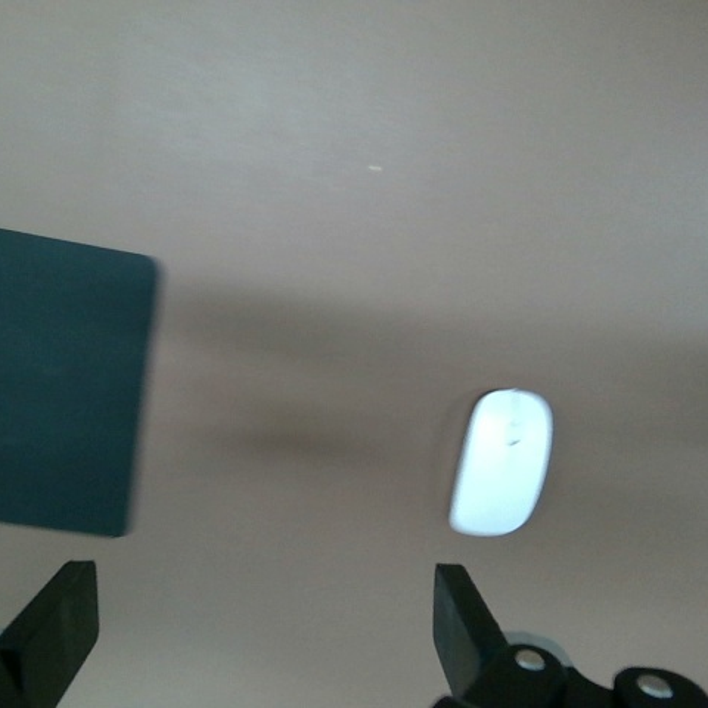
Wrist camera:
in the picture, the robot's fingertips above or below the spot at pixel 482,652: Above.
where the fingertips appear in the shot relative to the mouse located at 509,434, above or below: Below.
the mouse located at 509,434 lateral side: Right.
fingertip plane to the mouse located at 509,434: 23.1 centimeters.
